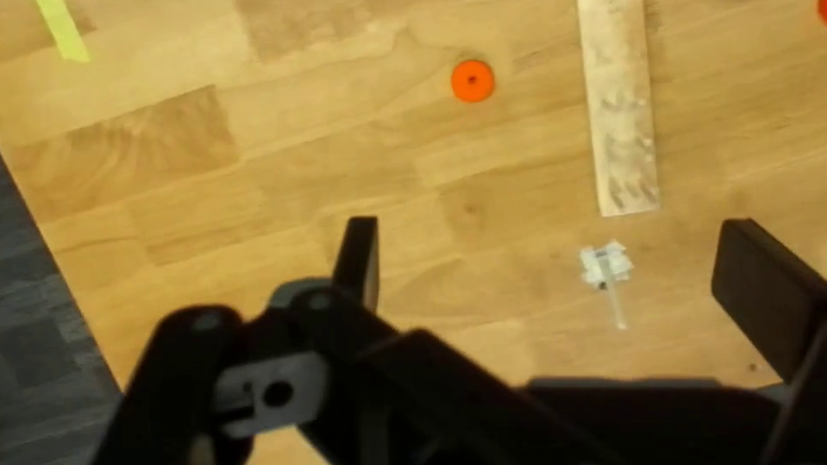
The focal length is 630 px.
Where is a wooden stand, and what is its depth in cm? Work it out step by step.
Pixel: (617, 53)
Edges: (586, 96), (650, 90)
Size in pixels = √((650 - 586)² + (96 - 90)²) = 64 px
True size ≈ 5.6 cm
Depth = focal length × true size / size in pixels = 630 × 5.6 / 64 = 55.1 cm
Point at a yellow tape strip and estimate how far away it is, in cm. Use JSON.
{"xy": [57, 16], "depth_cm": 57.7}
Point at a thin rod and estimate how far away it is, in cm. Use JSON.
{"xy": [616, 307], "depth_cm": 62.2}
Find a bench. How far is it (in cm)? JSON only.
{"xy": [304, 156], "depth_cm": 60.0}
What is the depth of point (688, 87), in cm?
56.4
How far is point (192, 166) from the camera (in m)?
0.61
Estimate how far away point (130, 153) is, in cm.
60.9
